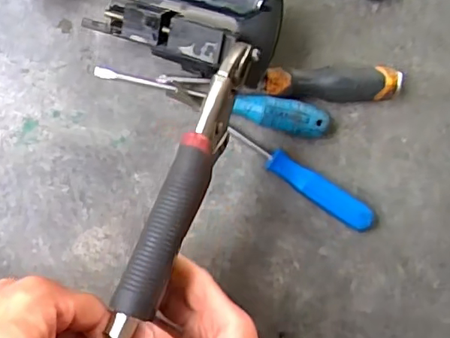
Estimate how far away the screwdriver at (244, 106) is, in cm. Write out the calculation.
Opposite edges: (94, 67), (329, 127)
Physical size across the line of sight ≈ 20.3 cm
Size in the image = √((329 - 94)² + (127 - 67)²) = 243 px
Focal length ≈ 540 px
Depth = focal length × physical size / size in the image = 540 × 20.3 / 243 = 45.1 cm
